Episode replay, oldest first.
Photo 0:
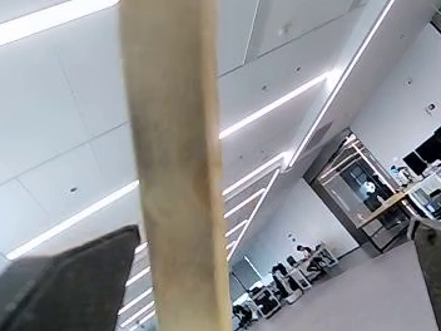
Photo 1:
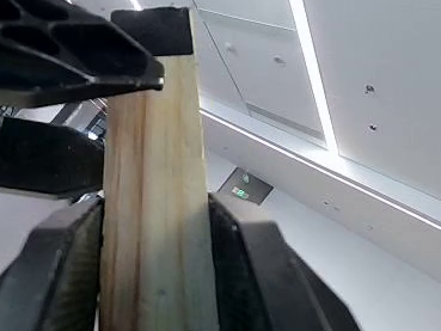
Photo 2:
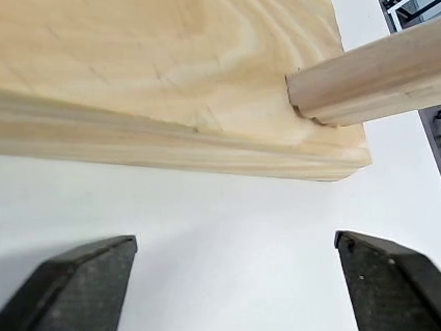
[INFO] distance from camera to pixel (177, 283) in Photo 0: 9.4 cm.
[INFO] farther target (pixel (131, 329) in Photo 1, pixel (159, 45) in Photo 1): Pixel (159, 45) in Photo 1.
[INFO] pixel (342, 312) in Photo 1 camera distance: 6.4 cm.
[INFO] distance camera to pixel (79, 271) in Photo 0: 7.5 cm.
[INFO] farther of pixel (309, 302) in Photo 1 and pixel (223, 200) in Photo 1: Pixel (223, 200) in Photo 1.
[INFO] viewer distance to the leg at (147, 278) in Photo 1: 8.4 cm.
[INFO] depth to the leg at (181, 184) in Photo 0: 9.1 cm.
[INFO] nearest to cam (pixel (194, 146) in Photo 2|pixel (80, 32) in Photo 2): Pixel (80, 32) in Photo 2.
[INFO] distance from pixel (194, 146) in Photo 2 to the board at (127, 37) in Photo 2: 3.6 cm.
